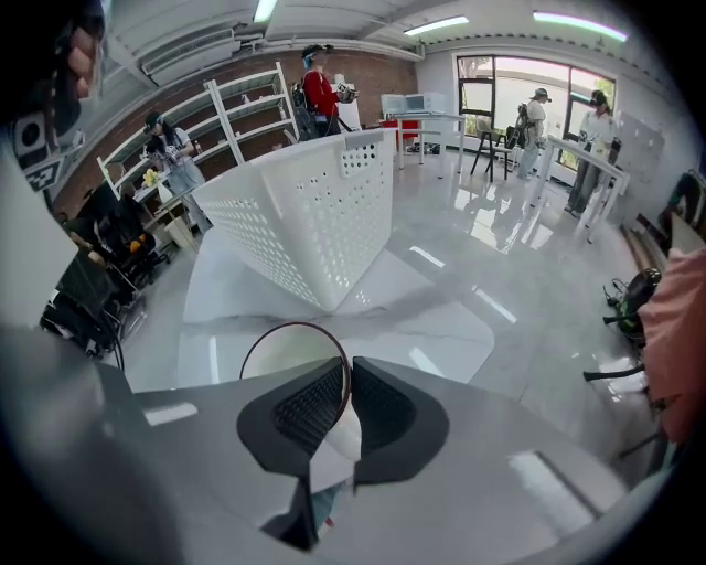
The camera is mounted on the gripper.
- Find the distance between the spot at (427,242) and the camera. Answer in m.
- 1.001 meters.
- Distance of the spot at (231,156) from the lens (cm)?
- 213.7 centimeters.
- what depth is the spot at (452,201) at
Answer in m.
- 1.337 meters.
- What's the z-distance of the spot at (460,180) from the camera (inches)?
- 67.1 inches.
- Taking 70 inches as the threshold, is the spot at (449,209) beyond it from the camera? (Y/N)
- N.
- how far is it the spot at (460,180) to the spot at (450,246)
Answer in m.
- 1.502 meters.
